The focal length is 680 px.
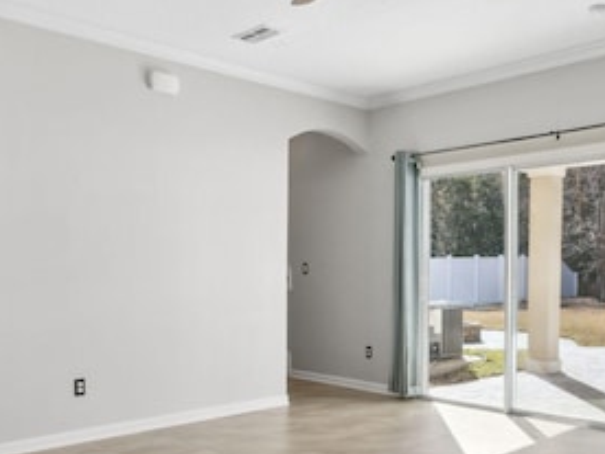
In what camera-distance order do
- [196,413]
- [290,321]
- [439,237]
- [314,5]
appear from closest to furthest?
[314,5], [196,413], [439,237], [290,321]

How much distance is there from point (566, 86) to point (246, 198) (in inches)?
110

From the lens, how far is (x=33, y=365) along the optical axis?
4680mm

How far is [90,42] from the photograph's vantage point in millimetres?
5113

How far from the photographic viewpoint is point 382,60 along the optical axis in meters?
5.71

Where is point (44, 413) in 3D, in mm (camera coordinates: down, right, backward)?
(1285, -1752, -4696)

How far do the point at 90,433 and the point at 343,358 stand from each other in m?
3.03

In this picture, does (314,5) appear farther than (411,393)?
No

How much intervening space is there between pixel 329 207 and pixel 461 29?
9.51 feet

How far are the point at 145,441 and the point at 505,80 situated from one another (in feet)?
13.5

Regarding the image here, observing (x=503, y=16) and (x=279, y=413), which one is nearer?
(x=503, y=16)

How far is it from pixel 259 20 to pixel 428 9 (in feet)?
3.82

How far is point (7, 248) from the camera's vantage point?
463cm

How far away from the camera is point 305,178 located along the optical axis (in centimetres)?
780

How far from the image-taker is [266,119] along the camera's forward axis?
620cm

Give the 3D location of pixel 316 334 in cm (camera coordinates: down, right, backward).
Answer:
(121, 17, -755)

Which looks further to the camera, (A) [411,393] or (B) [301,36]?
(A) [411,393]

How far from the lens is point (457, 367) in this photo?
6403mm

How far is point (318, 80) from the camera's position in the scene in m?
6.35

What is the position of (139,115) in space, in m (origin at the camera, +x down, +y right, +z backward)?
(-0.83, -1.22, -5.35)

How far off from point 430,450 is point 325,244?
10.8 feet

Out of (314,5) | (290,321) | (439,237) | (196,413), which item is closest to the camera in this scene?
(314,5)

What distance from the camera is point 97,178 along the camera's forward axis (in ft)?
16.7
